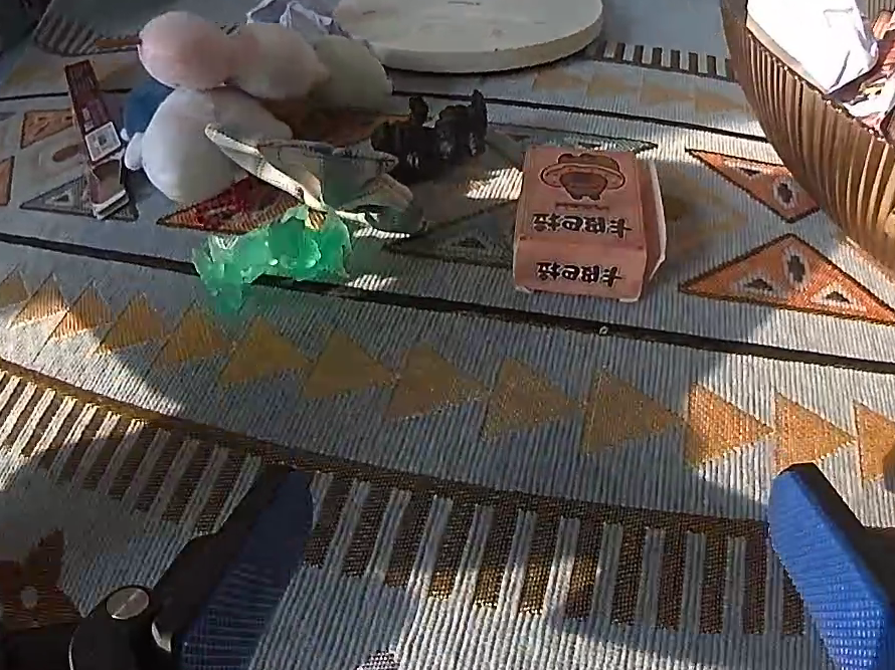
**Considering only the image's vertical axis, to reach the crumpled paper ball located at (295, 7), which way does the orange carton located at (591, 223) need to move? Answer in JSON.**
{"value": "up"}

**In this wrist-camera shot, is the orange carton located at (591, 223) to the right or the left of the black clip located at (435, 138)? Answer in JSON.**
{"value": "right"}

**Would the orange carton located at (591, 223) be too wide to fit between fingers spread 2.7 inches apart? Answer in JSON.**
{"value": false}

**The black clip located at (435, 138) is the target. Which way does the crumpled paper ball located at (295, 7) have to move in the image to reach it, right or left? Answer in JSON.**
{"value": "right"}

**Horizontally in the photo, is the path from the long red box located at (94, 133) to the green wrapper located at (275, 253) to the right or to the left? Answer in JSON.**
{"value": "right"}

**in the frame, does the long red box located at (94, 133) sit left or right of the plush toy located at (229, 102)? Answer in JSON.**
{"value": "left"}

